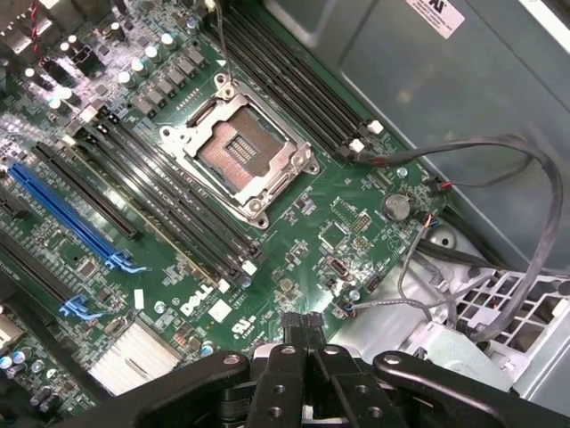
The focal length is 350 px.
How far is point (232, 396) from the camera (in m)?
0.095
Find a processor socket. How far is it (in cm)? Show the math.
Position in the image: (236, 146)
Endpoints: (197, 109), (283, 189)
Apparent size = √((283 - 197)² + (189 - 109)²) = 117 px
Real size ≈ 8.4 cm
Distance = focal length · real size / apparent size = 350 · 8.4 / 117 = 25.1 cm
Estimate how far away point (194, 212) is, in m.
0.247
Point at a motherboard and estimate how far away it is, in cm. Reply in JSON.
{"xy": [183, 204], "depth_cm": 24.7}
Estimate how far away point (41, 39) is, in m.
0.235
